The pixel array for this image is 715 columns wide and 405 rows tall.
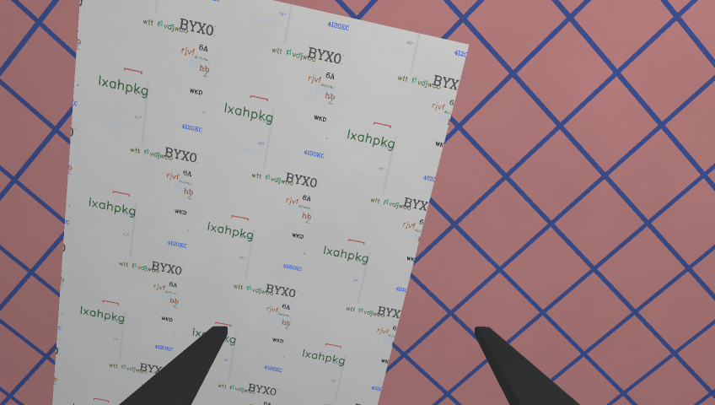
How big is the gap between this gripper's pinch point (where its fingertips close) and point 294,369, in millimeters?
133

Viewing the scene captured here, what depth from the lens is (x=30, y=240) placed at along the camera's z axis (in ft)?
0.859

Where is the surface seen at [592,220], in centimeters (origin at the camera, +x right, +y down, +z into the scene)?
(14.0, 1.1, 25.8)

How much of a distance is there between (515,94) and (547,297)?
12.6 cm

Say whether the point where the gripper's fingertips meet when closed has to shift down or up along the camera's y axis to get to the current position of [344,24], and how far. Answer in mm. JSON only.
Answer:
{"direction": "up", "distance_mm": 146}

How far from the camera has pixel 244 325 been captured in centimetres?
27.3

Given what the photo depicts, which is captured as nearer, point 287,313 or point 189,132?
point 189,132

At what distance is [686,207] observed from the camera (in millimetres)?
256

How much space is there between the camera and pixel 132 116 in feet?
0.805

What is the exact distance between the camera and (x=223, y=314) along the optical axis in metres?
0.271

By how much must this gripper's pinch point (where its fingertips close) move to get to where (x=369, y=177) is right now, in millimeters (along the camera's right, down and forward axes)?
(9, -64, 86)

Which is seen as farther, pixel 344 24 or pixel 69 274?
pixel 69 274

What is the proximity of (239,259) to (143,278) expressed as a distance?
61 millimetres

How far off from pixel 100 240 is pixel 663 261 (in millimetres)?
341

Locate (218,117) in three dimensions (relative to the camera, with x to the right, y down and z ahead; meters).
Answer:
(-0.079, -0.048, 0.245)

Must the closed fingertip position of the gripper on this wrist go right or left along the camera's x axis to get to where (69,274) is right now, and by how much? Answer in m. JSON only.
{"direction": "left", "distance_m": 0.175}

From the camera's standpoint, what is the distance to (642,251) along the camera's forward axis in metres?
0.262

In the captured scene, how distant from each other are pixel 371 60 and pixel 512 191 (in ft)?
0.364

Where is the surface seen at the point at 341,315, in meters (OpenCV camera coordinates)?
(-0.010, 0.071, 0.271)

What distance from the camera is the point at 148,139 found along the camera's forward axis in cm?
24.8

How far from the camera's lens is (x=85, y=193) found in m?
0.255

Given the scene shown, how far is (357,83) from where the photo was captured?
0.791 feet

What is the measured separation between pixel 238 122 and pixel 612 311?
0.837ft

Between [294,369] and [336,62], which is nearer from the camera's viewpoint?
[336,62]

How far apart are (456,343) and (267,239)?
5.36 inches
